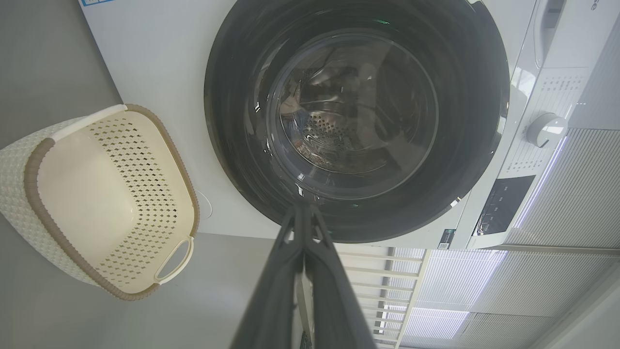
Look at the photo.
<question>The spot at (149, 20) — depth?</question>
<answer>Roughly 0.361 m.</answer>
<question>Less than 0.47 m between the lens and the spot at (380, 14)?</question>
<answer>Yep.</answer>
<question>How distant is the spot at (149, 20) from the spot at (106, 220)?</question>
<answer>Roughly 0.386 m.</answer>
<question>I'm trying to figure out if the spot at (68, 284) or the spot at (106, 220) is closer to the camera. Which?</question>
<answer>The spot at (68, 284).</answer>
<question>How far away from the viewer does the spot at (391, 145) sit?</question>
<answer>Roughly 0.442 m.</answer>
<question>Any idea how far the spot at (391, 145) is from the spot at (68, 284)?</question>
<answer>Roughly 0.632 m.</answer>
<question>Please tell me the depth of the spot at (389, 87) as seen from the camera.</question>
<answer>Roughly 0.396 m.</answer>
